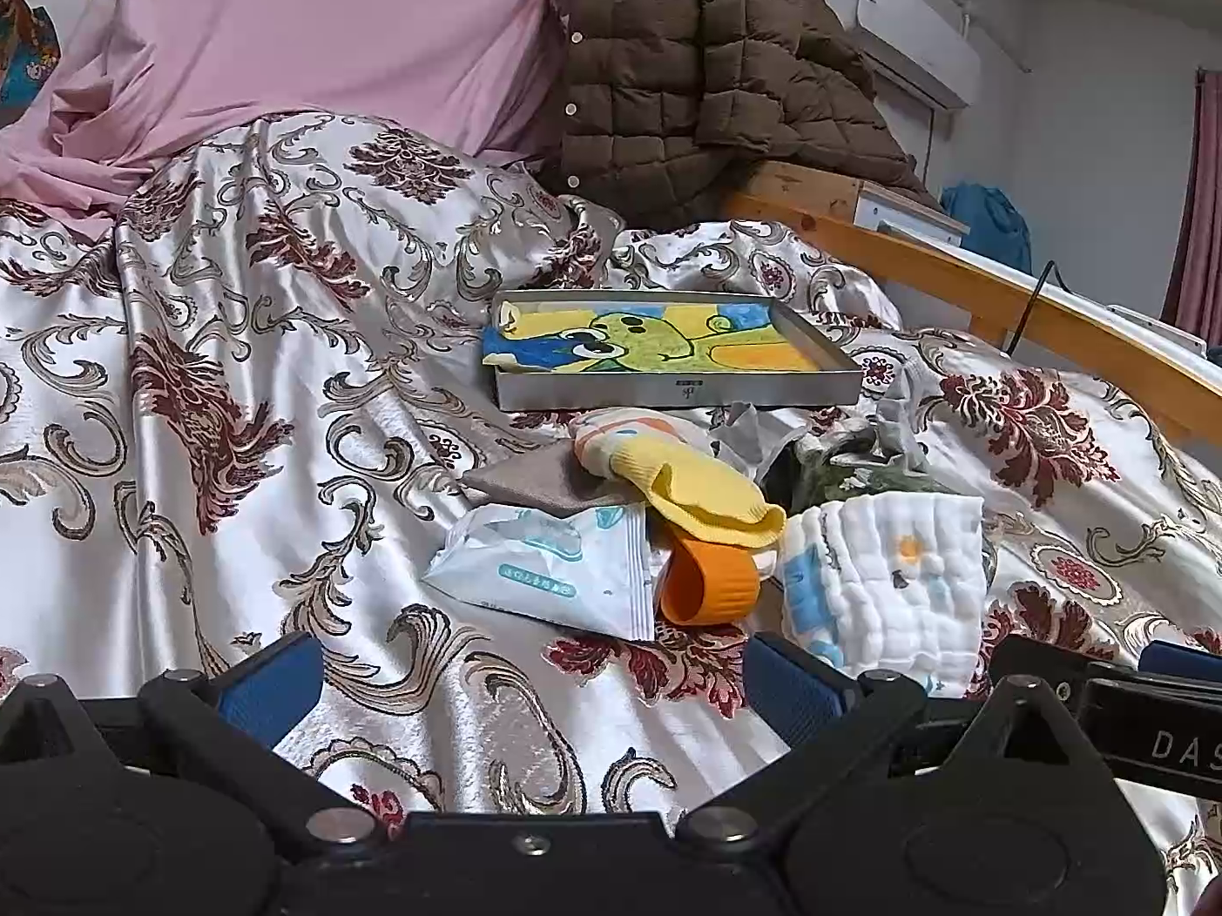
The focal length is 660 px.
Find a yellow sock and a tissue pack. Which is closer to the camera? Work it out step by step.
Yellow sock: pixel (692, 481), depth ≈ 33.0 cm
Tissue pack: pixel (552, 569), depth ≈ 28.0 cm
Comparison: 28.0 < 33.0
Closer to the camera: tissue pack
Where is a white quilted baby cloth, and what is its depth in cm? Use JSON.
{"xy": [887, 586], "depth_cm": 28.8}
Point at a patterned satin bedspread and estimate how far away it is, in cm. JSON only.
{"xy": [177, 420], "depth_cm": 29.6}
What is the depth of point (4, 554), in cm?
18.0
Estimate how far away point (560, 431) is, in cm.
53.2
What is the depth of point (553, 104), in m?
1.197
